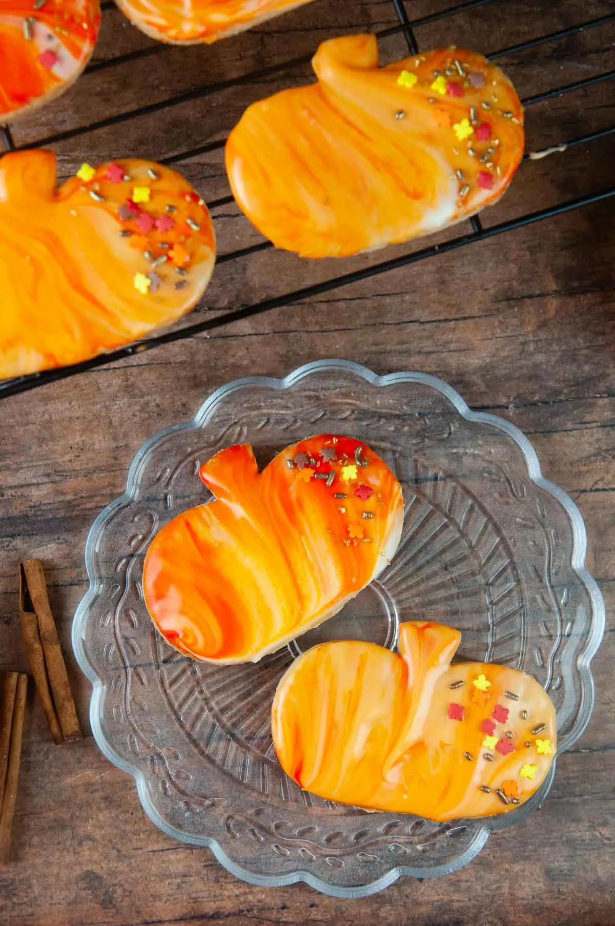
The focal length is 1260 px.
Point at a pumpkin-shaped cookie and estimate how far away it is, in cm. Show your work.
Location: (376, 149)
Opposite edges: (231, 185), (520, 110)
Size in pixels = √((520 - 231)² + (185 - 110)²) = 299 px
True size ≈ 9.0 cm
Distance from the camera = focal length · true size / size in pixels = 1260 · 9.0 / 299 = 37.9 cm
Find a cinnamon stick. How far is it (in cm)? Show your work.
Location: (49, 650)
Opposite edges: (25, 561), (67, 739)
Size in pixels = √((67 - 25)² + (739 - 561)²) = 183 px
True size ≈ 6.4 cm
Distance from the camera = focal length · true size / size in pixels = 1260 · 6.4 / 183 = 44.1 cm
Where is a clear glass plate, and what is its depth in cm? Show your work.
Location: (436, 572)
Opposite edges: (144, 805), (521, 435)
Size in pixels = √((521 - 144)² + (805 - 435)²) = 528 px
True size ≈ 18.2 cm
Distance from the camera = focal length · true size / size in pixels = 1260 · 18.2 / 528 = 43.4 cm
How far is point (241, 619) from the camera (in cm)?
42.0
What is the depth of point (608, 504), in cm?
44.6
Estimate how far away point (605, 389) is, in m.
0.444
